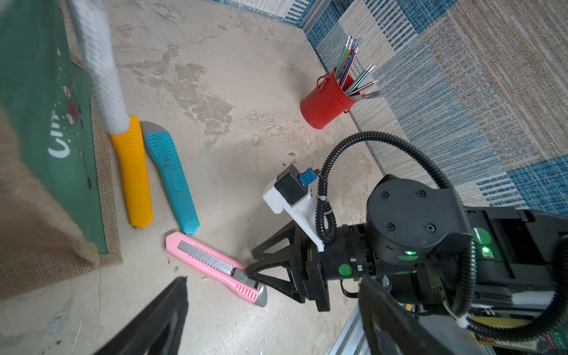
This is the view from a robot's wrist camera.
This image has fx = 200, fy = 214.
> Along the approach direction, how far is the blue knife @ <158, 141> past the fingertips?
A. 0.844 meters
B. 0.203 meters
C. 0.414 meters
B.
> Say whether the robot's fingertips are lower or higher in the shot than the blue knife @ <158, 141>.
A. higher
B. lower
B.
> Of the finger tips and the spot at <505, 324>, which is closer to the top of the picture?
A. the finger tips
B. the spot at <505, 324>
A.
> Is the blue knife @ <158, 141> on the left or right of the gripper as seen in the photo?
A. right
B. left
B.
